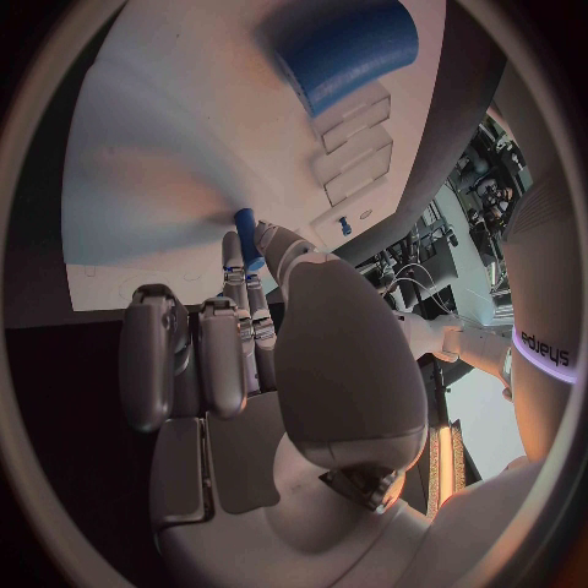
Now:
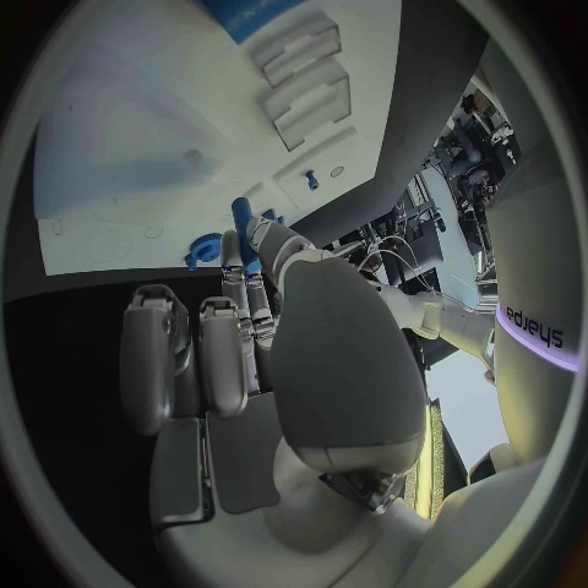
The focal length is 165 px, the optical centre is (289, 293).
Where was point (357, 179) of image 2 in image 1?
[380, 216]
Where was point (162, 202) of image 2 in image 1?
[205, 251]
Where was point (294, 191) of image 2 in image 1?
[326, 235]
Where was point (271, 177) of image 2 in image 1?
[308, 224]
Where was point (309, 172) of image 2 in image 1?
[342, 218]
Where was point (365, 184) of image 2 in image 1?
[387, 219]
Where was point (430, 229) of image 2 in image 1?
[443, 246]
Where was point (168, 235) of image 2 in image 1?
[205, 278]
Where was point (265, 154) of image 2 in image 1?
[306, 207]
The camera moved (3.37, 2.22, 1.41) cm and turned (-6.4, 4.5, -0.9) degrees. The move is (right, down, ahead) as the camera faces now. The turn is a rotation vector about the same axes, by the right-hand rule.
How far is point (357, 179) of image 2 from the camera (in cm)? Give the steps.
Match in image 1: (380, 216)
Lens distortion: too large to triangulate
Depth ≈ 27.4 cm
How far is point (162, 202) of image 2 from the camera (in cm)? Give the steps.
Match in image 1: (205, 251)
Lens distortion: too large to triangulate
Depth ≈ 13.5 cm
